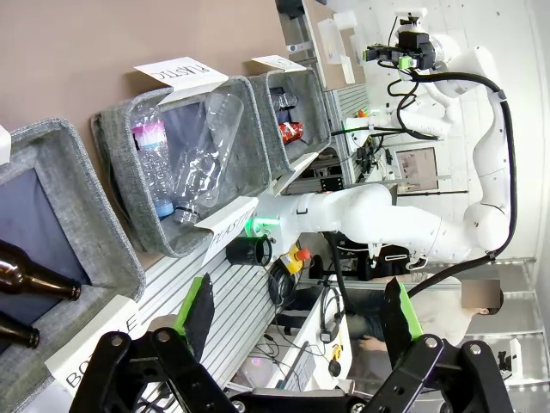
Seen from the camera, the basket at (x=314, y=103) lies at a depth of 33 inches.
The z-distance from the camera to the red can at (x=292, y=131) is 32 inches.
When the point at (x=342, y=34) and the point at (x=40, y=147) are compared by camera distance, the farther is the point at (x=342, y=34).
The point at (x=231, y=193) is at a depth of 24 inches.
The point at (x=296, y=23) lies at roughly 109 inches from the camera.
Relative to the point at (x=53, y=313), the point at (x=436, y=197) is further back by 111 inches.
